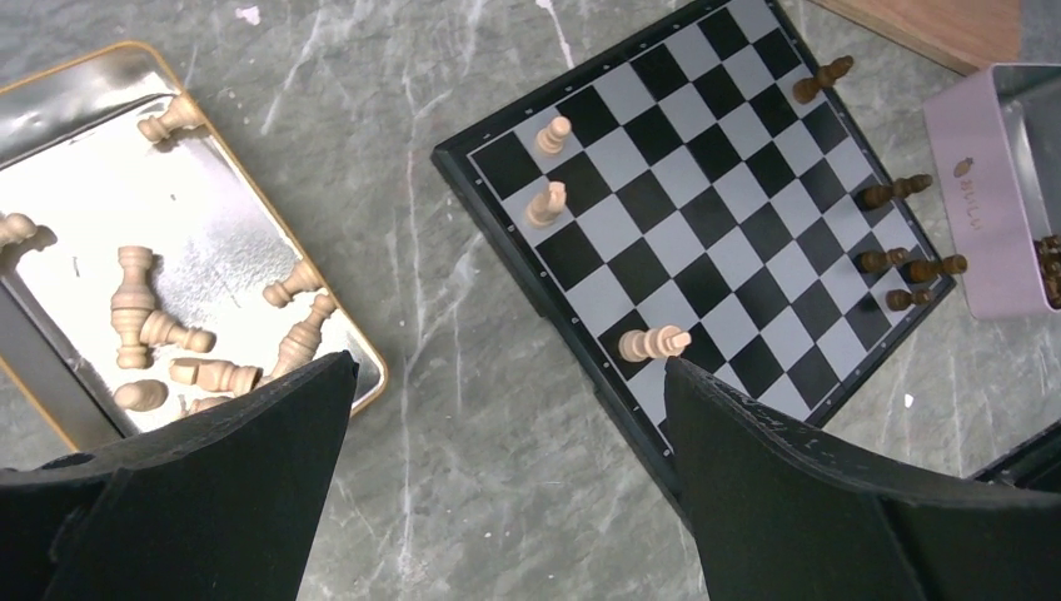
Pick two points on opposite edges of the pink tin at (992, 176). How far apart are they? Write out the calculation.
True size: about 19.7 cm
Edge pixels: (992, 66), (992, 318)
Size in pixels = 318 - 66 = 252 px
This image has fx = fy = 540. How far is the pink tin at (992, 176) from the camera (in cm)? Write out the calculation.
Distance = focal length * true size / size in pixels = 540 * 19.7 / 252 = 42.2 cm
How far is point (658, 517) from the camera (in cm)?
32.7
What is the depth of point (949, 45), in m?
0.44
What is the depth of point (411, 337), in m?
0.30
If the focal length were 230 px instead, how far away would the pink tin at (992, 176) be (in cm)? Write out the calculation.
Distance = focal length * true size / size in pixels = 230 * 19.7 / 252 = 18.0 cm
